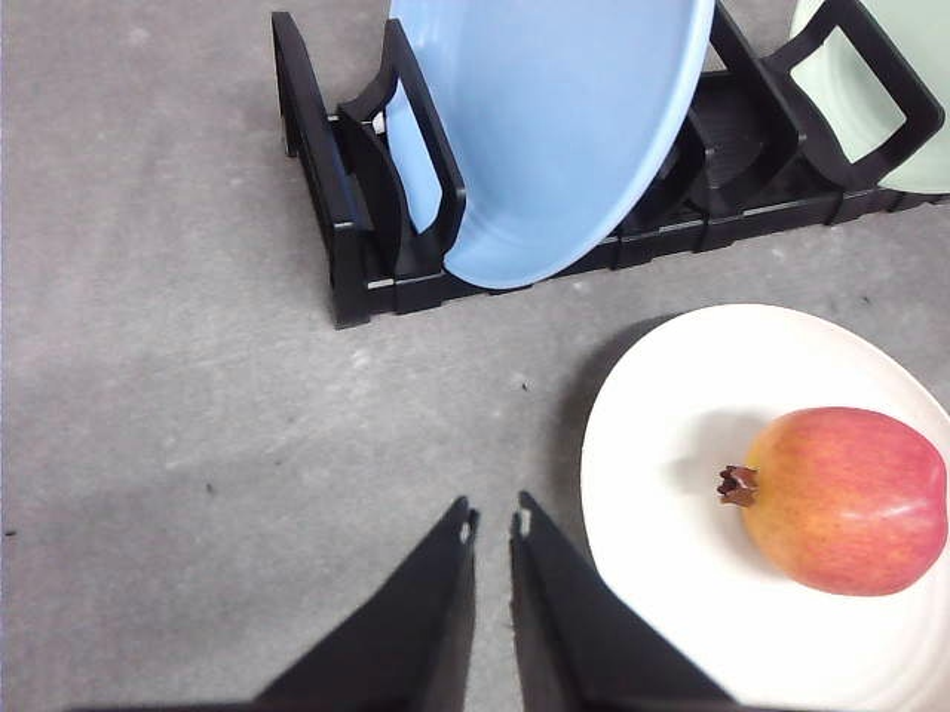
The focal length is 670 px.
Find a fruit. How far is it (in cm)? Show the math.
Location: (839, 490)
Opposite edges: (778, 567), (915, 430)
Size in pixels = sqrt((915 - 778)^2 + (567 - 430)^2) = 194 px
Real size ≈ 7.8 cm
Distance from the camera = focal length * real size / size in pixels = 670 * 7.8 / 194 = 26.9 cm
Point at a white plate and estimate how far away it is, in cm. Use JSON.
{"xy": [680, 408], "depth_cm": 33.4}
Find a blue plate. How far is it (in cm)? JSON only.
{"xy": [561, 97], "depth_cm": 28.5}
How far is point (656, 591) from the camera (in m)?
0.29
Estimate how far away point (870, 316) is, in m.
0.39
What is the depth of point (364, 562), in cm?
28.2
